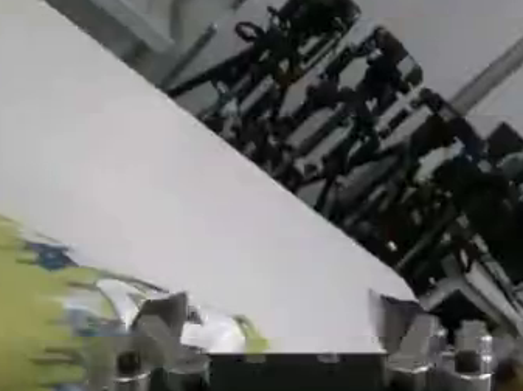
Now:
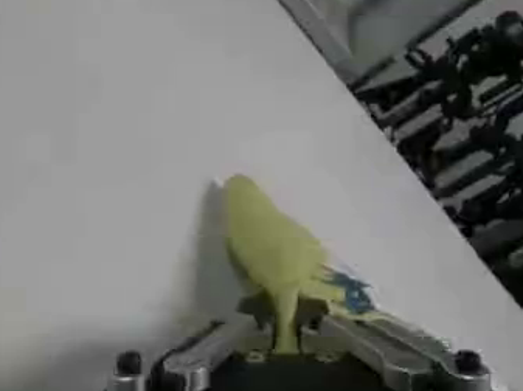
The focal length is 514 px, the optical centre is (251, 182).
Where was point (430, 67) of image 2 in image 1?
[262, 38]
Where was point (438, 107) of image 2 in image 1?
[270, 75]
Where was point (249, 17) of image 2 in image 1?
[1, 26]
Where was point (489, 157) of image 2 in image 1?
[331, 113]
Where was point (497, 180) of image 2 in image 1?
[345, 132]
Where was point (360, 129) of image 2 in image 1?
[159, 114]
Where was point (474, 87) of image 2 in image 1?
[301, 50]
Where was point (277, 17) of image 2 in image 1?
[46, 19]
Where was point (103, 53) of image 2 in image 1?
out of view
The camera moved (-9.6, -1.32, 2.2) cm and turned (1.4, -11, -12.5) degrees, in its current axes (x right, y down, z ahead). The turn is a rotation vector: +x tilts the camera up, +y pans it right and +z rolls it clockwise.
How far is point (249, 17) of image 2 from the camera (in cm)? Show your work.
In image 1: (1, 26)
Lens distortion: small
Without the rotation = (1, 26) rotated by (-1.4, 11, 12.5) degrees = (149, 12)
Shift in x = 149 - 249 = -100 px
Pixels from centre = 149 - 251 = -102 px
Depth = (focal length · move right - pixels from centre · move ahead) / shift = (514 · (-9.6) - (-102) · 2.2) / (-100) = (-4934.4 - (-224.4)) / (-100) = -4710 / (-100) = 47.1 cm
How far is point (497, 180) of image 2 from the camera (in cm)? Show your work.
In image 1: (345, 132)
Lens distortion: small
Without the rotation = (345, 132) rotated by (-1.4, 11, 12.5) degrees = (459, 176)
Shift in x = 459 - 497 = -38 px
Pixels from centre = 459 - 251 = 208 px
Depth = (focal length · move right - pixels from centre · move ahead) / shift = (514 · (-9.6) - 208 · 2.2) / (-38) = (-4934.4 - 457.6) / (-38) = -5392 / (-38) = 141.9 cm
